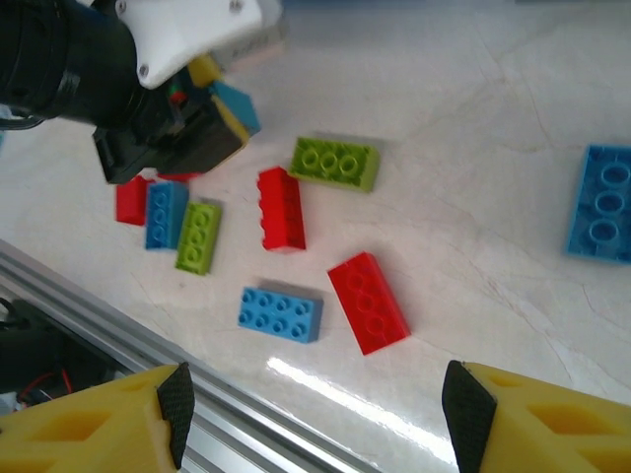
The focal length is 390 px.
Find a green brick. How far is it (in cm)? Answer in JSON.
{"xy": [340, 165], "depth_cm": 28.4}
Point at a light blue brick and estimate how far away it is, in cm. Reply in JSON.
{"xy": [238, 101], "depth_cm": 27.4}
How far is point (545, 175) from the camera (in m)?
0.244
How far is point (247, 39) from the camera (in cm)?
18.6
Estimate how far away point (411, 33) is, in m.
0.297
